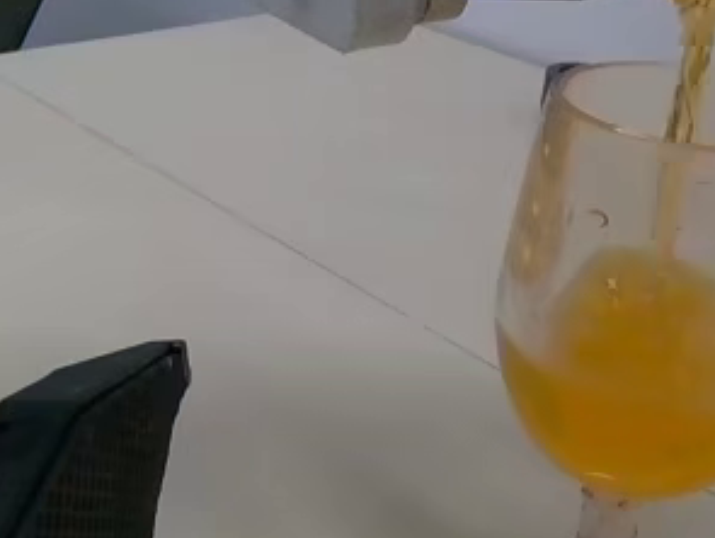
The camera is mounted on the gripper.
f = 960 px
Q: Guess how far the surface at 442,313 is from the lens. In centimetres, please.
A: Approx. 44 centimetres.
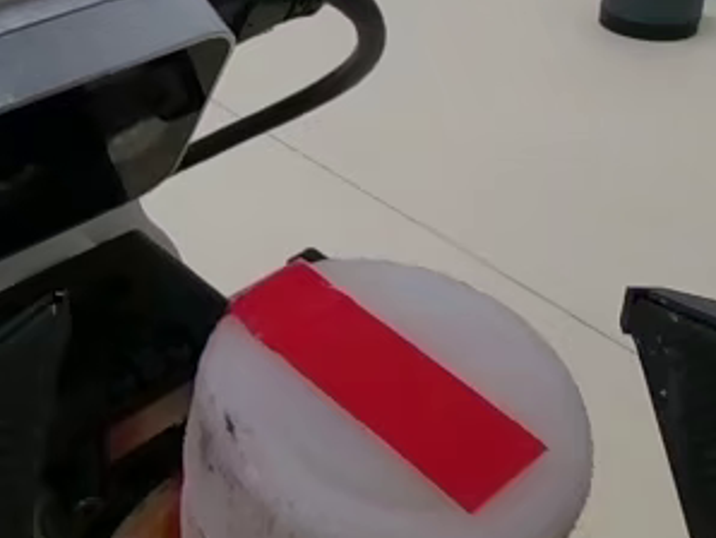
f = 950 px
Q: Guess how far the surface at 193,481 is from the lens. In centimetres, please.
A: Approx. 10 centimetres.
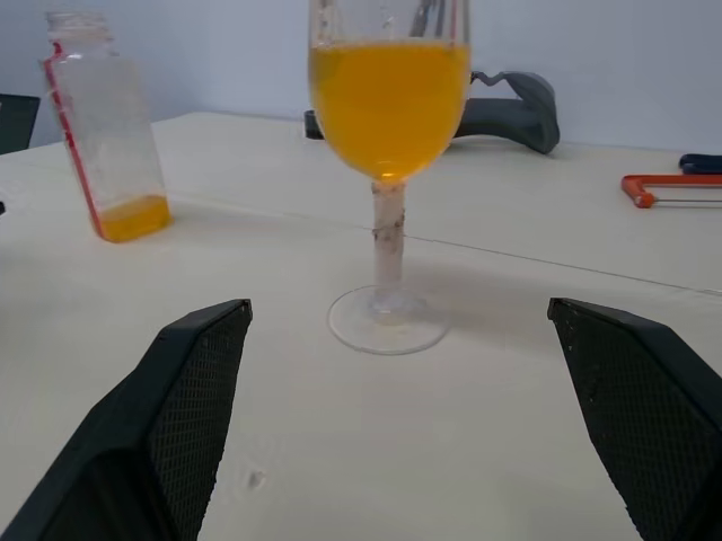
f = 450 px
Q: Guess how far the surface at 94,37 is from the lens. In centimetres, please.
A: Approx. 29 centimetres.
